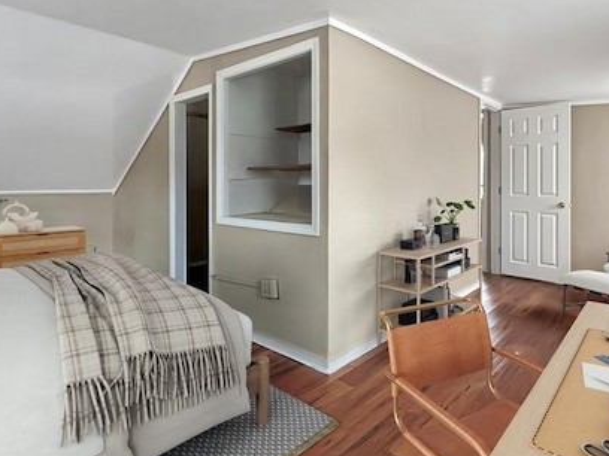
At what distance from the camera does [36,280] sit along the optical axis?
6.67 ft

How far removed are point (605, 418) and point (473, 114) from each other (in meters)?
4.04

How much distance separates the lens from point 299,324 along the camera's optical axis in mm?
2964

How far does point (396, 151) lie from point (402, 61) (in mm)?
740

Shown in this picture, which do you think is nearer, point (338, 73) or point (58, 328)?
point (58, 328)

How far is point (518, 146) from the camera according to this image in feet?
16.3

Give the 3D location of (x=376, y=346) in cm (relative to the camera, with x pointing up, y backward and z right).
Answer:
(-88, -323, 55)

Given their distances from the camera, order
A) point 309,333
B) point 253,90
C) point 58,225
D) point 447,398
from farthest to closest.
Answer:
point 58,225, point 253,90, point 309,333, point 447,398

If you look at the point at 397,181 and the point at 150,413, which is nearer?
the point at 150,413

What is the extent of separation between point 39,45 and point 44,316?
89.2 inches

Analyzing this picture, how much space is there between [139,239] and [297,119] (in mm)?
2173

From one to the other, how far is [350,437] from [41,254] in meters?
3.55

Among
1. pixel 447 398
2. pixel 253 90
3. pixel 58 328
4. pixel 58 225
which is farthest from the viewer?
pixel 58 225

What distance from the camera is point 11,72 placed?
312 centimetres

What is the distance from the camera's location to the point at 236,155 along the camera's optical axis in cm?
352

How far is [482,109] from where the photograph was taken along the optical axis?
196 inches

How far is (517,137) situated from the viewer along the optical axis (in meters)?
4.96

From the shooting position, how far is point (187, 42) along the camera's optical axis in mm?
3081

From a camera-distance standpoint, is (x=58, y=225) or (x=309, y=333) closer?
(x=309, y=333)

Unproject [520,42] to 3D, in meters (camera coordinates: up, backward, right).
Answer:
(1.36, -2.82, 1.57)

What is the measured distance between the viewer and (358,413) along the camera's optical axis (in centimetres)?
237

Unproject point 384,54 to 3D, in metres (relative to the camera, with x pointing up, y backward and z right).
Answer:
(1.34, -3.00, 0.61)

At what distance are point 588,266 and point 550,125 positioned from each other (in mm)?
1772
